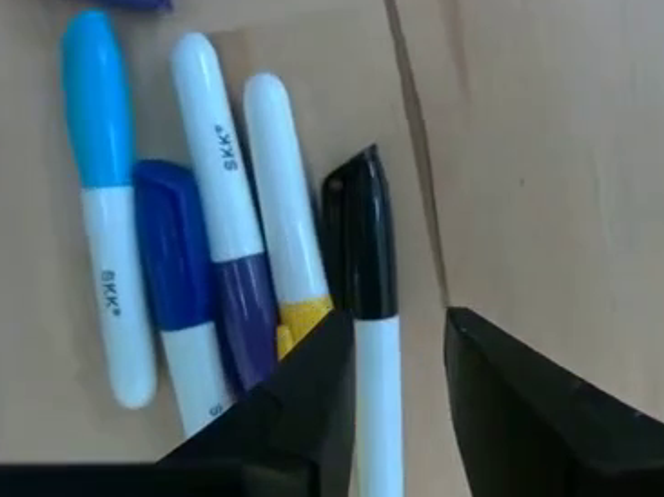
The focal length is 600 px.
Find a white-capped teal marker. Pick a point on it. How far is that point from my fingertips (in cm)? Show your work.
Where the fingertips would meet: at (410, 344), depth ~ 10.9 cm
White-capped teal marker: at (93, 64), depth ~ 12.7 cm
Ahead = object depth - fingertip depth = 12.7 - 10.9 = 1.8 cm
Right of the fingertips ~ -6.7 cm
Down from the fingertips ~ -5.7 cm
Total distance = sqrt(ahead**2 + right**2 + down**2) = sqrt(1.8**2 + (-6.7)**2 + (-5.7)**2) = 9.0 cm
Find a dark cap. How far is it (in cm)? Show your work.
Pixel: (354, 189)
Edge pixels: (352, 160), (365, 317)
Apparent size = sqrt((365 - 352)**2 + (317 - 160)**2) = 158 px
Physical size ~ 3.4 cm
Distance from the camera = focal length * physical size / apparent size = 600 * 3.4 / 158 = 12.9 cm
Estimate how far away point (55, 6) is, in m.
0.137
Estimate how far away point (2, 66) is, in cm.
13.8
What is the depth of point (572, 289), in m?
0.139
